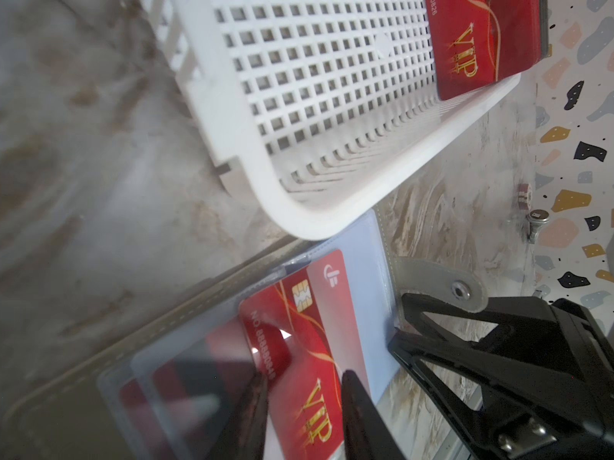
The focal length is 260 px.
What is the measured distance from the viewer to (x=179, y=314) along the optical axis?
0.086 m

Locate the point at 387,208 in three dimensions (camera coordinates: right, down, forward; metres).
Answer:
(0.052, -0.013, 0.168)

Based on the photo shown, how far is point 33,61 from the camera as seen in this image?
64mm

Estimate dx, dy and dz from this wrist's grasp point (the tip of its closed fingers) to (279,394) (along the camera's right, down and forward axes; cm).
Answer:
(-1.0, 0.9, 1.0)

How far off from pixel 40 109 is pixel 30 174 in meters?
0.015

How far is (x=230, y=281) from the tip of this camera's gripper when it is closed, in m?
0.045

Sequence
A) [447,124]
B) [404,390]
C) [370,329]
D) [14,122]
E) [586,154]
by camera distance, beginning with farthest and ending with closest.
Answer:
[586,154] → [404,390] → [370,329] → [447,124] → [14,122]

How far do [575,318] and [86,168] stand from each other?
23.2 cm

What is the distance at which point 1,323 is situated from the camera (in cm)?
6.0

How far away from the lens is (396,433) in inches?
6.94

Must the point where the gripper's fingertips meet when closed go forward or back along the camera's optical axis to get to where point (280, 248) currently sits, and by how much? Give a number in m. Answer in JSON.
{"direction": "forward", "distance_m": 0.019}

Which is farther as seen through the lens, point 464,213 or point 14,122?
point 464,213

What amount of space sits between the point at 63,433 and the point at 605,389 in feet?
0.661

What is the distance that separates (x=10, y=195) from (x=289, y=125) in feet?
0.289

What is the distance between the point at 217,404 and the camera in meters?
0.094

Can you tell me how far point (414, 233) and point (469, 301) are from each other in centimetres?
6.6

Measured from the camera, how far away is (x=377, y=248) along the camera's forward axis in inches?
6.21

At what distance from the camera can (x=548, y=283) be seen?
21.47 inches

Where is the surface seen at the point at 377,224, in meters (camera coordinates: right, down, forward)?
(0.043, -0.003, 0.158)

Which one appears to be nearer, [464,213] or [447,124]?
[447,124]

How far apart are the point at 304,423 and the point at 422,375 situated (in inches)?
2.92

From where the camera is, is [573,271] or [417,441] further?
[573,271]

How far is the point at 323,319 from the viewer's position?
123 millimetres

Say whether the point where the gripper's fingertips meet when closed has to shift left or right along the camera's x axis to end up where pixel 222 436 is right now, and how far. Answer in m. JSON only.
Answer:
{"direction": "left", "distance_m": 0.020}

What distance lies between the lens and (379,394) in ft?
0.533

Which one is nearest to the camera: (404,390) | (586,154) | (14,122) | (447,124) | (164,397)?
(14,122)

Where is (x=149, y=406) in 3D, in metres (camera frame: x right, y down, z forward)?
(-0.050, 0.053, 0.080)
